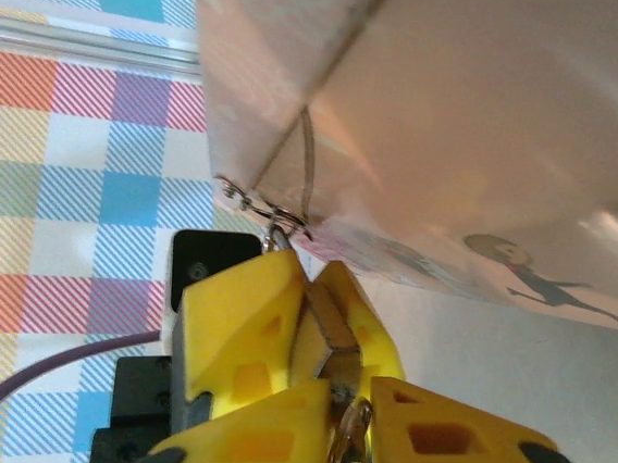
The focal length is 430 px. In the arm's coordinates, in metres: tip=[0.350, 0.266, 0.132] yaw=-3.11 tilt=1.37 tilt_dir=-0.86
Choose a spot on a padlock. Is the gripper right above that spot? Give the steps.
Padlock: at (328, 341)
Spot straight below the gripper: (349, 400)
Gap right in the image: about 0.004 m
Gap up in the image: about 0.012 m
Image right, in the arm's axes = (cos(yaw), sin(yaw)) = (cos(-3.11), sin(-3.11)) = (-1.000, -0.032)
Image up, in the arm's axes = (-sin(yaw), cos(yaw)) = (0.032, -1.000)
Move = gap right * image right + gap up * image up = 0.004 * (-1.000, -0.032) + 0.012 * (0.032, -1.000) = (-0.004, -0.012) m
Goal = tip + move = (0.350, 0.266) + (-0.004, -0.012) = (0.346, 0.254) m
Distance to move = sqrt((-0.004)^2 + (-0.012)^2) = 0.013 m
Lined up (within 0.02 m)? 0.013 < 0.02, so yes
